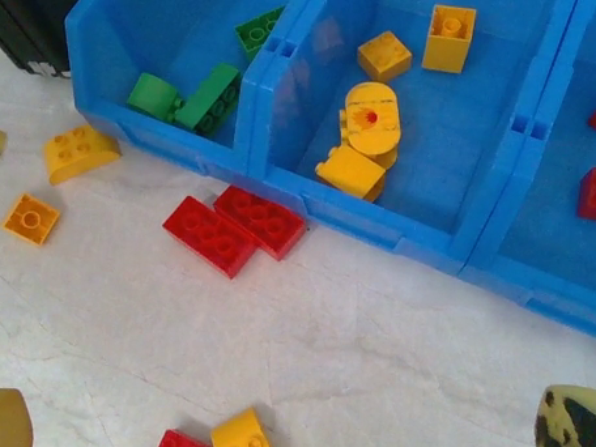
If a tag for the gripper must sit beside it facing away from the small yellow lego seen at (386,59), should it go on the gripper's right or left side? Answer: left
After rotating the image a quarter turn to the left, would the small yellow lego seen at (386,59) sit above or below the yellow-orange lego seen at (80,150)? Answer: above
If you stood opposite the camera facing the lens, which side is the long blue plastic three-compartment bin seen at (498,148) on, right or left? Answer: left
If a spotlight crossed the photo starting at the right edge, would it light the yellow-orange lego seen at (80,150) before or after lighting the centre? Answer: after
